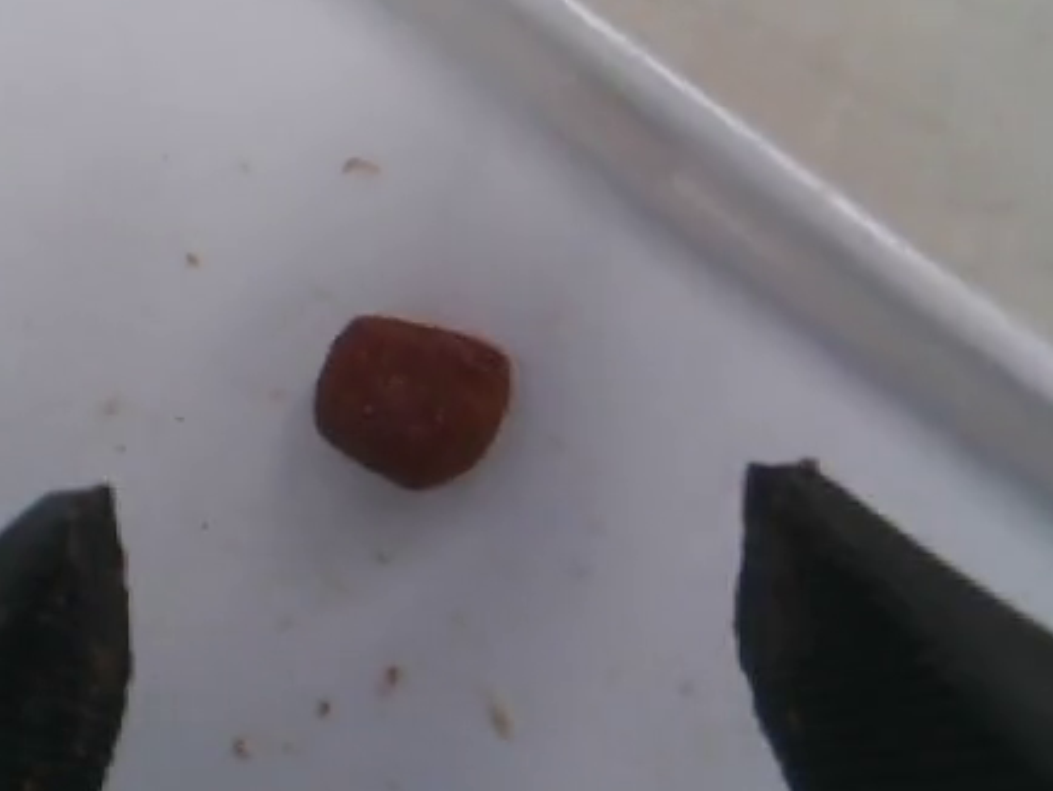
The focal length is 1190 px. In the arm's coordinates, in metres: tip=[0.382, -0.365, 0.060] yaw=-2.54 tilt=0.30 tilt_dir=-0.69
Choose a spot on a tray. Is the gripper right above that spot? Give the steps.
Tray: at (173, 88)
Where the gripper would land: (453, 433)
Error right in the image ~ -0.049 m
Error up in the image ~ 0.053 m
Image right, in the arm's axes = (cos(yaw), sin(yaw)) = (cos(-2.54), sin(-2.54)) = (-0.824, -0.566)
Image up, in the arm's axes = (-sin(yaw), cos(yaw)) = (0.566, -0.824)
Move = error right * image right + error up * image up = -0.049 * (-0.824, -0.566) + 0.053 * (0.566, -0.824) = (0.070, -0.016) m
Goal = tip + move = (0.382, -0.365) + (0.070, -0.016) = (0.452, -0.381) m
Distance to move = sqrt(0.070**2 + (-0.016)**2) = 0.072 m
Lined up (within 0.02 m)? 0.072 >= 0.02, so no
